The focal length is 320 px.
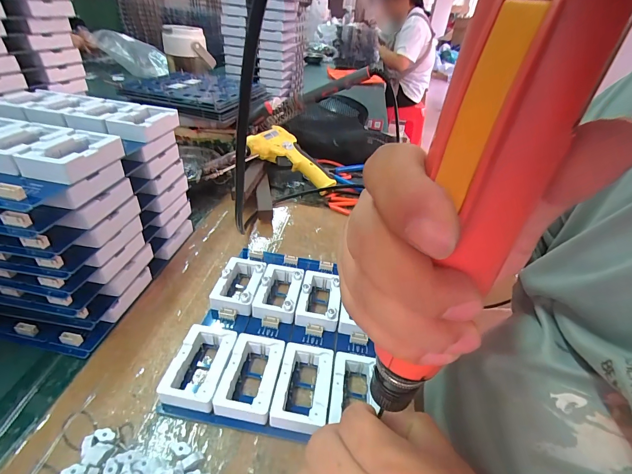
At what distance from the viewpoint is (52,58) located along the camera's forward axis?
41.8cm

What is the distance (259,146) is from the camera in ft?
1.648

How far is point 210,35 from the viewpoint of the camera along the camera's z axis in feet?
4.259

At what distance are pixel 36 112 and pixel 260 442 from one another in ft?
1.144

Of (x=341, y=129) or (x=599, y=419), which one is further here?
(x=341, y=129)

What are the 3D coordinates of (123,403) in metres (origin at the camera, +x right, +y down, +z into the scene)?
(-0.141, 0.122, 0.235)

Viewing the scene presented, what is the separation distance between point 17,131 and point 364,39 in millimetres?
1447

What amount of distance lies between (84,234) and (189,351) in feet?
0.397

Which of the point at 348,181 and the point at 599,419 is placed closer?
the point at 599,419

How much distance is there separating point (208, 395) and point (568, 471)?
0.225 meters

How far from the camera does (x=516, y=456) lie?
0.197 metres

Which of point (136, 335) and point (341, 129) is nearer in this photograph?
point (136, 335)

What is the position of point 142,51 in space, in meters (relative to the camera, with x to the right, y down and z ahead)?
(-0.541, -0.578, 1.001)

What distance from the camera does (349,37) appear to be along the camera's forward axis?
57.60 inches

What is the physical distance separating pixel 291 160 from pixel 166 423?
1.283 ft

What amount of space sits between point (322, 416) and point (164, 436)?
108 mm

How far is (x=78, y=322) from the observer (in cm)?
26.5

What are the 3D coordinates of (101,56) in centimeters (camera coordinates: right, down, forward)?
(-73.1, -61.4, 109.2)

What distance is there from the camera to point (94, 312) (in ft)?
0.901

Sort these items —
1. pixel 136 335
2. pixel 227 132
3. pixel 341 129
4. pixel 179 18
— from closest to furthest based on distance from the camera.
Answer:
pixel 136 335 → pixel 227 132 → pixel 341 129 → pixel 179 18

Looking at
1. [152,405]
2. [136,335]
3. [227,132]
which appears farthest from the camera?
[227,132]

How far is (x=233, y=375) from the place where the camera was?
0.798 ft

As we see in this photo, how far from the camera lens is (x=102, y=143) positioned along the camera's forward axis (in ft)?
0.817
